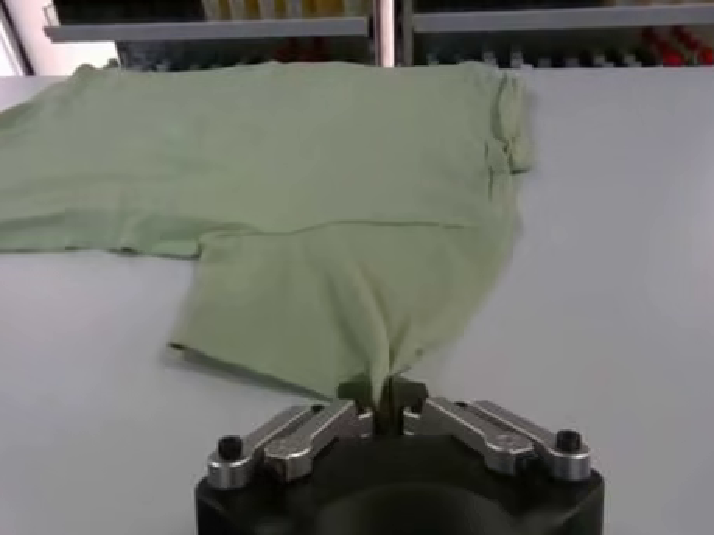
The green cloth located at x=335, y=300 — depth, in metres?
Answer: I'd estimate 0.284 m.
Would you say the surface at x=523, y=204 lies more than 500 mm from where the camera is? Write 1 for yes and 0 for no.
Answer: 0
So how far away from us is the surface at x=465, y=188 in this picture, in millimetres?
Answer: It's about 378 mm away.
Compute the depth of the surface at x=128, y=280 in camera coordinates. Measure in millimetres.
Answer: Roughly 319 mm.
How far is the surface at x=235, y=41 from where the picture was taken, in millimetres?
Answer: Approximately 1565 mm.
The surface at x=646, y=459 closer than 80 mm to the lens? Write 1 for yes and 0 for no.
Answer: 0
